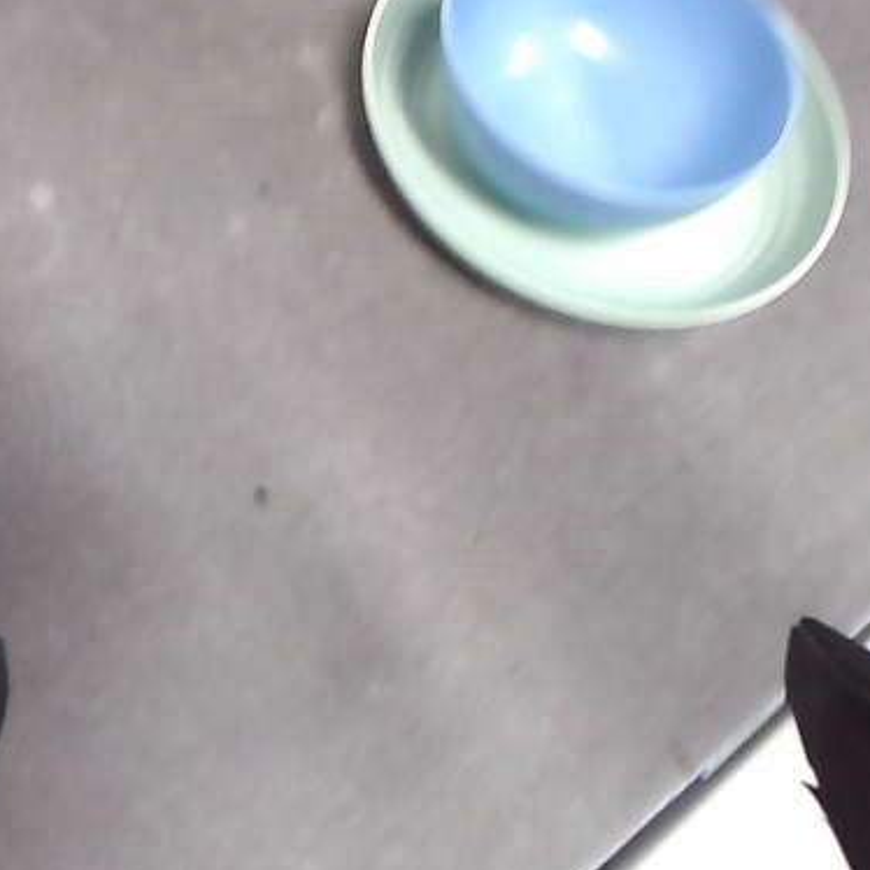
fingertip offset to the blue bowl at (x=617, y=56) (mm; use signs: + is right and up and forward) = 90, 51, 363
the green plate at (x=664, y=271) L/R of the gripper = right
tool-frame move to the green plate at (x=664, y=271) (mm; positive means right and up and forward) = 103, -27, 304
